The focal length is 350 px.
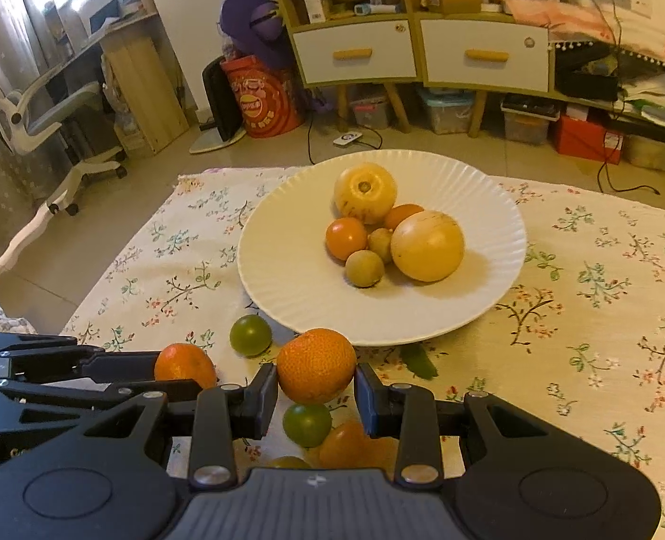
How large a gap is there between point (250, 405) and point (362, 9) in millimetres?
1100

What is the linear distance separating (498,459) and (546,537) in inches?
0.86

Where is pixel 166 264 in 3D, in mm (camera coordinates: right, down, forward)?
(-165, -7, 324)

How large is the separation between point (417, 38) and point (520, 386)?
95.9 cm

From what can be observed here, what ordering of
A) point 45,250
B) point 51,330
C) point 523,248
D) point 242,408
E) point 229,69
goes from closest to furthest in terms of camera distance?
point 242,408
point 523,248
point 51,330
point 229,69
point 45,250

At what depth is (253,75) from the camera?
110.7cm

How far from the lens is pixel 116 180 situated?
4.835 ft

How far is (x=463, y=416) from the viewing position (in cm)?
8.4

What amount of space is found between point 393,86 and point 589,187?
650 millimetres

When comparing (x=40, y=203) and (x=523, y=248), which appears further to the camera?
(x=40, y=203)

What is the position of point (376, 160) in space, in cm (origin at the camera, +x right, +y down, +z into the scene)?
(4.1, -10.2, 31.4)

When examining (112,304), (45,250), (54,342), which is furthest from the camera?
(45,250)

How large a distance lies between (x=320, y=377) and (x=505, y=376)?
0.404 ft

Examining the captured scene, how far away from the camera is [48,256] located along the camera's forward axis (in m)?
1.165

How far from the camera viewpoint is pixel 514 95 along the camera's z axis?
857 millimetres

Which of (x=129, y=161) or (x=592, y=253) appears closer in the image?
(x=592, y=253)

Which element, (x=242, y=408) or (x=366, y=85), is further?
(x=366, y=85)

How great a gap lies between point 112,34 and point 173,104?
540 millimetres

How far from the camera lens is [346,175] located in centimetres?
27.6

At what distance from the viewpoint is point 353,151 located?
1.053 metres

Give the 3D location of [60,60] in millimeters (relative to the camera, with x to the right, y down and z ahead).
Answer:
(-1672, -1367, 1407)

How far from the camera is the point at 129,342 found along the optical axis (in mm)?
268

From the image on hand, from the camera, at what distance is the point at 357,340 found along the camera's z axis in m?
0.182
